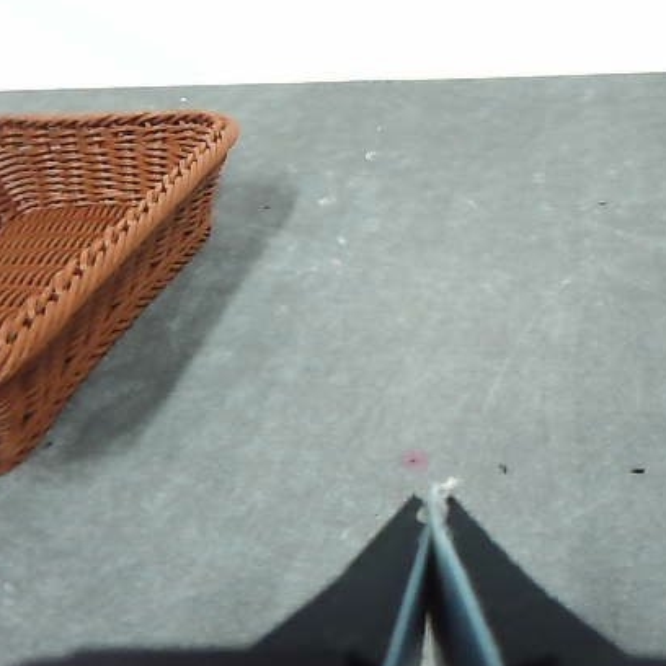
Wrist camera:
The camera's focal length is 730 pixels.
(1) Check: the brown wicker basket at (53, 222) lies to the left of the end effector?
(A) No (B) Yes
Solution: (B)
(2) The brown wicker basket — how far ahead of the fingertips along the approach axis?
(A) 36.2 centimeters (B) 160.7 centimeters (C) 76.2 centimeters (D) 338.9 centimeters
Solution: (A)
